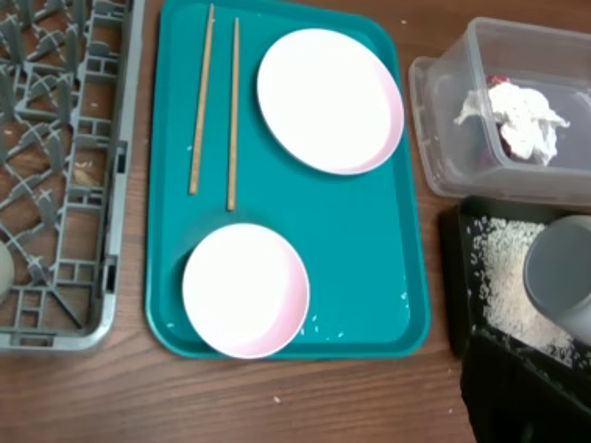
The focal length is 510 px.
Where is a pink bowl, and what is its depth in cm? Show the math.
Pixel: (244, 275)
Endpoints: (199, 244), (292, 337)
Apparent size = √((292 − 199)² + (337 − 244)²) = 132 px
Actual size ≈ 11.8 cm
Depth = focal length × actual size ÷ apparent size = 510 × 11.8 ÷ 132 = 45.6 cm
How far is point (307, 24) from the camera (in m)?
0.636
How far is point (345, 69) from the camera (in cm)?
62.0
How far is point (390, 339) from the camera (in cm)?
52.9
